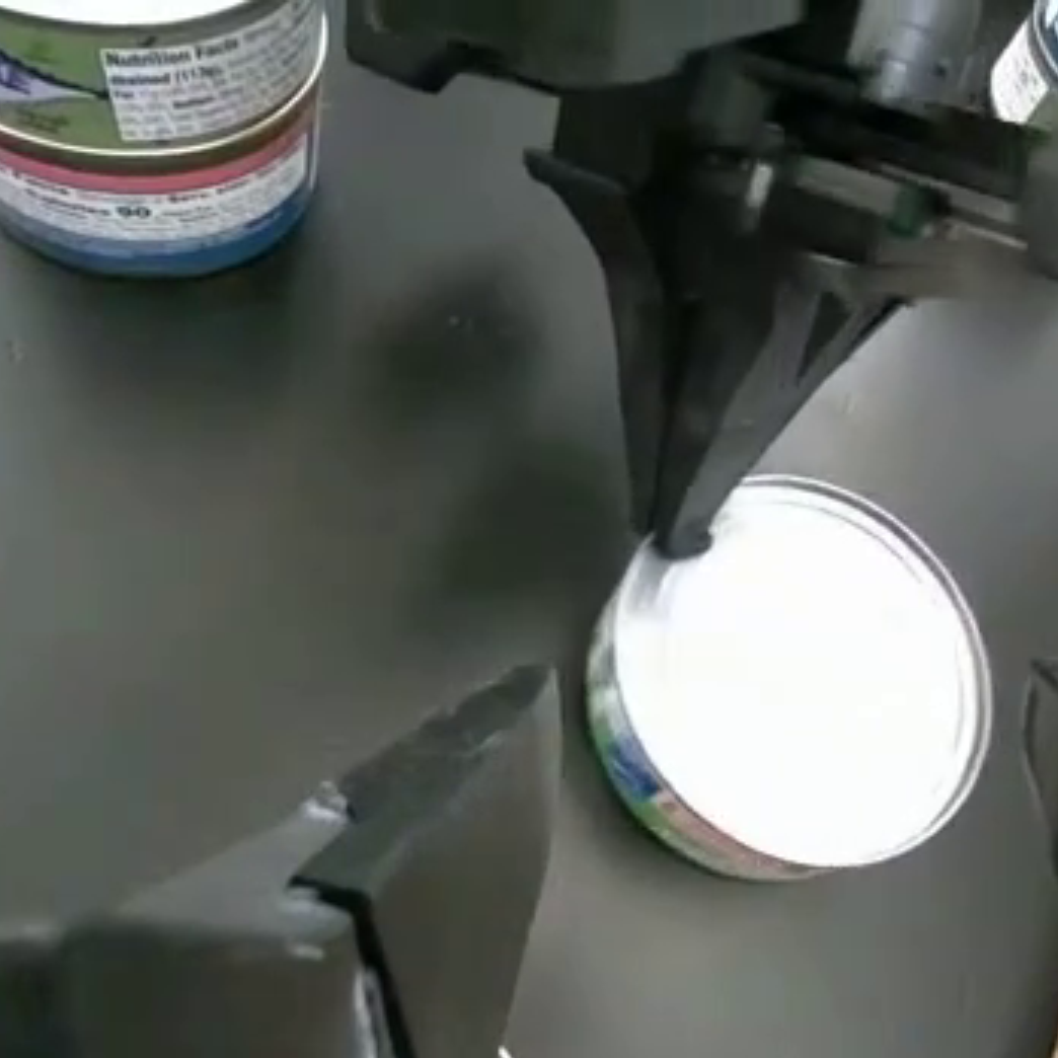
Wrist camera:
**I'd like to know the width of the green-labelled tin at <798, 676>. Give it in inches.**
about 3.6 inches

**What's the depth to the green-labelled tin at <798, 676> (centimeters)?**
about 21.3 centimeters

